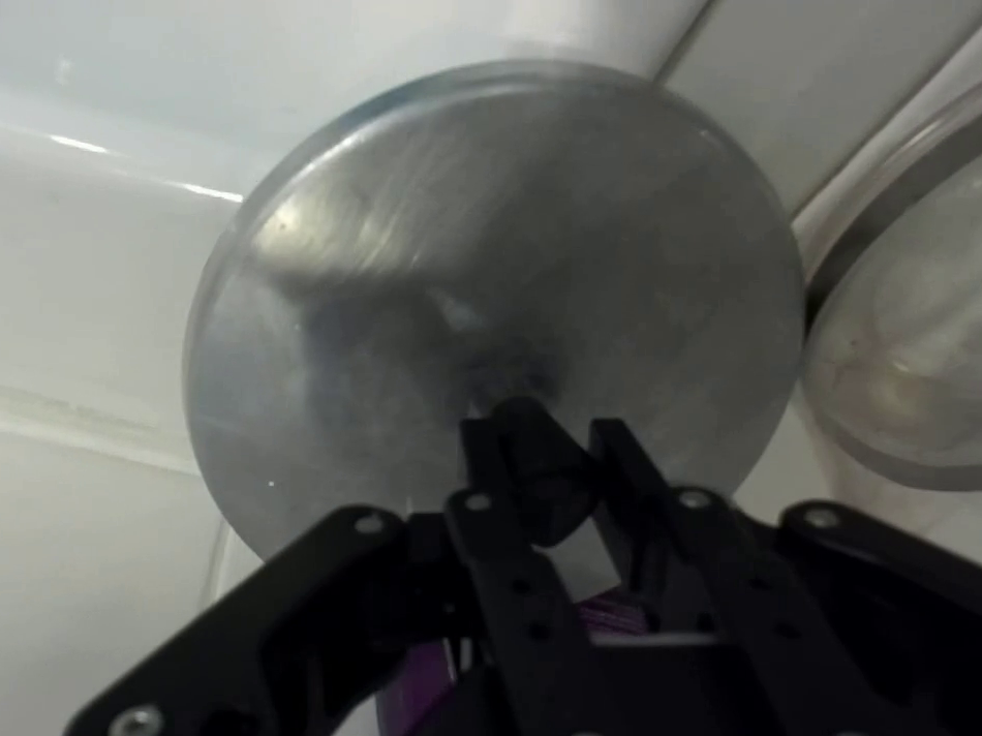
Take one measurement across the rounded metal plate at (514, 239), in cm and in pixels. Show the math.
Physical size ≈ 13.7 cm
Edge pixels: (188, 337), (796, 251)
Size in the image = √((796 - 188)² + (337 - 251)²) = 614 px
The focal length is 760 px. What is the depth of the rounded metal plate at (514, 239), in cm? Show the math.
Distance = focal length · physical size / size in the image = 760 · 13.7 / 614 = 17.0 cm
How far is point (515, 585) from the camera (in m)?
0.10
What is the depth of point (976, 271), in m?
0.19
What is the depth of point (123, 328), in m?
0.24
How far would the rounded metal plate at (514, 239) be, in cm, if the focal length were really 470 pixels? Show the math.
Distance = focal length · physical size / size in the image = 470 · 13.7 / 614 = 10.5 cm
